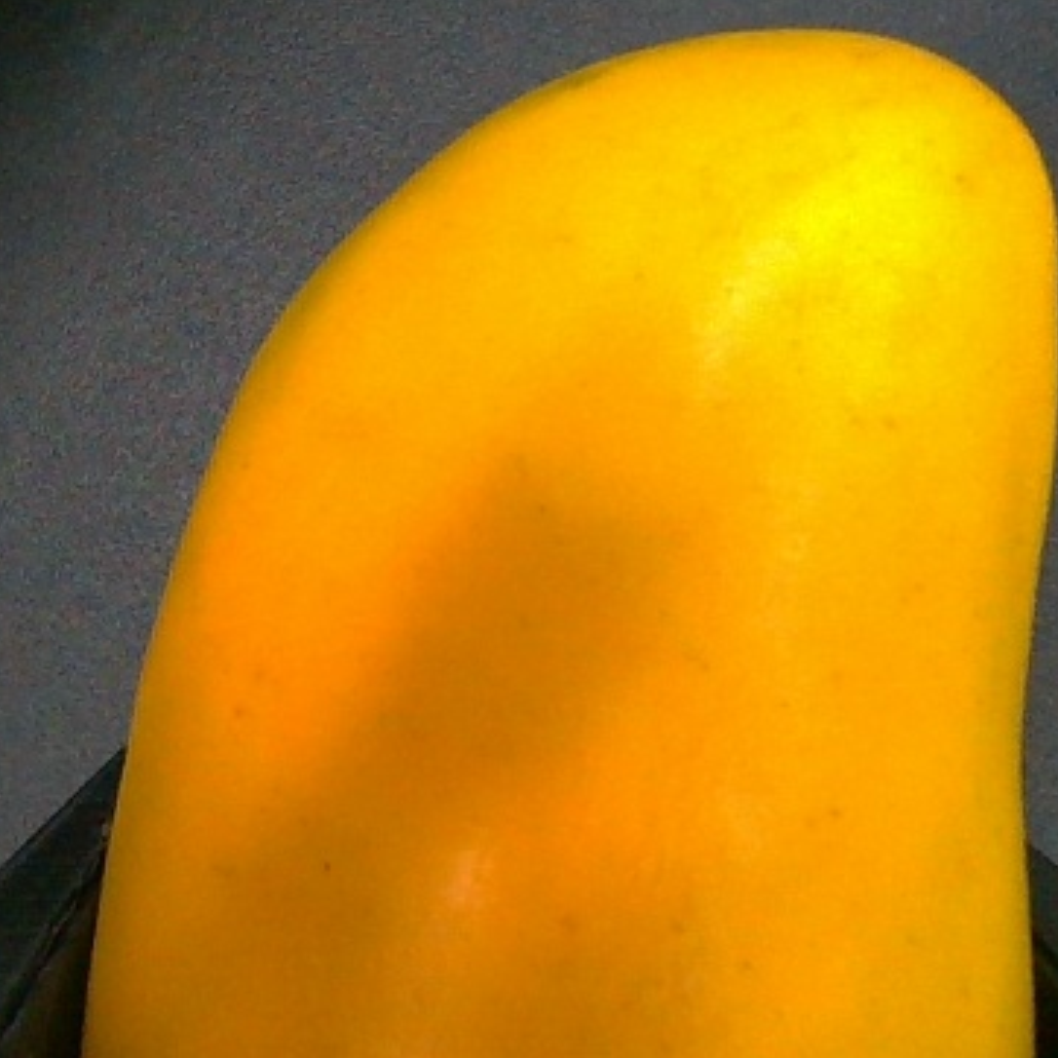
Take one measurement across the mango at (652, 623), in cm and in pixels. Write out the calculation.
Real span ≈ 5.2 cm
Opposite edges: (163, 604), (1030, 639)
Span in the image = sqrt((1030 - 163)^2 + (639 - 604)^2) = 868 px
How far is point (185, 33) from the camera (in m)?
0.126
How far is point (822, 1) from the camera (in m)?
0.120
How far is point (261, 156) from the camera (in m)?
0.124
